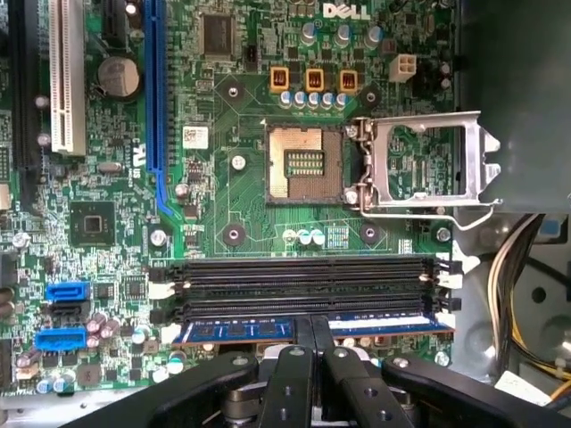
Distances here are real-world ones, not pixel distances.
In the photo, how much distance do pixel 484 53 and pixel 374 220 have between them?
108 mm

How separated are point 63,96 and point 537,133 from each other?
0.22 metres

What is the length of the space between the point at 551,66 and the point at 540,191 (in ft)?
0.17

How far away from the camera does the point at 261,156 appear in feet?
0.62

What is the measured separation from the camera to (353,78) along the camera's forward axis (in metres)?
0.19

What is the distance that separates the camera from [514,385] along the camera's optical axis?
182 mm

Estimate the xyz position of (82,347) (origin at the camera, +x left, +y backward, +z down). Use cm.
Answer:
(10.3, -17.7, 6.5)

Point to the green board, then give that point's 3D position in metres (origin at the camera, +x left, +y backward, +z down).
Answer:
(222, 215), at (0.034, -0.187, -0.002)

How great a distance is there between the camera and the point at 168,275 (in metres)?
0.17

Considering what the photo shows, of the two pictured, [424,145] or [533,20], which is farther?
[424,145]

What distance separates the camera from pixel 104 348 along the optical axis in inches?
7.19

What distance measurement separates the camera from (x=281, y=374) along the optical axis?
9.5 centimetres

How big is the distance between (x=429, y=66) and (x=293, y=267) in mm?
133

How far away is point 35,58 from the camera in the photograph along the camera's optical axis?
0.17m

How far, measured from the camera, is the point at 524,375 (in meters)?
0.21

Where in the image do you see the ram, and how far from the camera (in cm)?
(258, 329), 17.6 cm

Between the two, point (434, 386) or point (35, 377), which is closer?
point (434, 386)

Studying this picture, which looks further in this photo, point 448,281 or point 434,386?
point 448,281

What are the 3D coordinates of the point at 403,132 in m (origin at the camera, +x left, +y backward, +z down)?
(-0.066, -0.197, -0.048)
